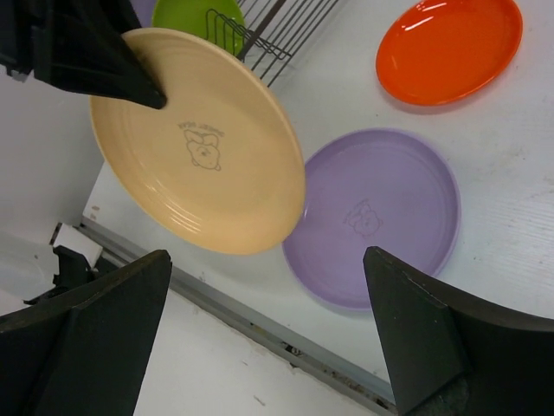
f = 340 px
With the gripper held still, toward which side of the image should the cream-yellow plate located at (210, 164) be moved to come in line with it?
1) right
2) left
=> 1
Which horizontal direction, as seen in the wrist camera image, should the round lavender plastic plate located at (383, 191) be moved so it's aligned with the gripper?
1) right
2) left
=> 2
